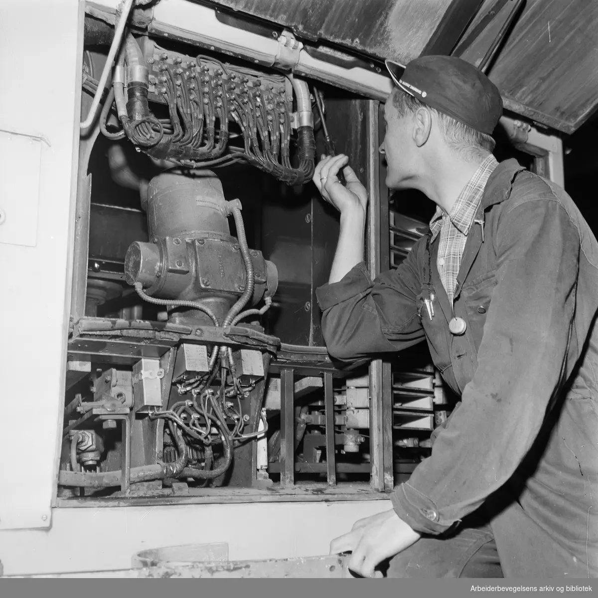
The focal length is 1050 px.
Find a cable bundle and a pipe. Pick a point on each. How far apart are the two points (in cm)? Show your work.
Cable bundle: at (210, 116), depth: about 227.3 cm
Pipe: at (247, 269), depth: about 219.8 cm
Offset across the image: about 34.2 cm
Depth offset = 227.3 - 219.8 = 7.5 cm
Straight-line distance = sqrt(offset across the image^2 + depth offset^2) = sqrt(34.2^2 + 7.5^2) = 35.0 cm
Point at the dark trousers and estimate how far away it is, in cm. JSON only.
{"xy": [449, 556], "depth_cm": 189.9}
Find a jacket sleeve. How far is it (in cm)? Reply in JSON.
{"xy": [503, 370], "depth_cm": 172.7}
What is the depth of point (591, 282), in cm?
190.4
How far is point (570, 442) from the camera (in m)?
1.884
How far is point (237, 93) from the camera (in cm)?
235.1
